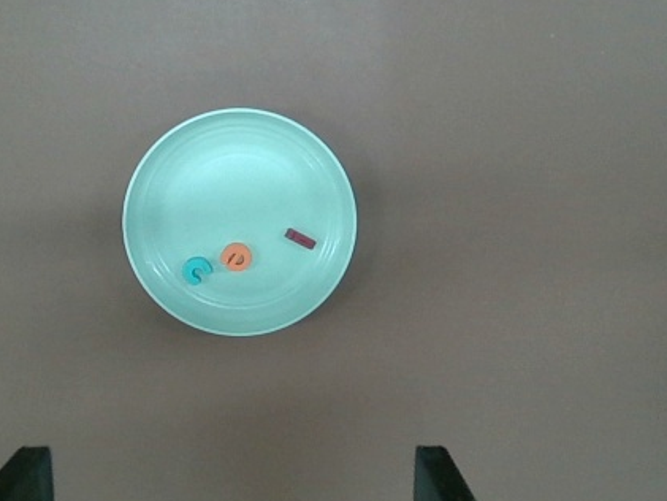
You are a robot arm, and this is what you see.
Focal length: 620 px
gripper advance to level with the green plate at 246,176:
38.1 cm
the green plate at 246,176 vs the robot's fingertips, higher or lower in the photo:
higher
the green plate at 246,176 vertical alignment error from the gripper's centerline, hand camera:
up: 7.3 cm
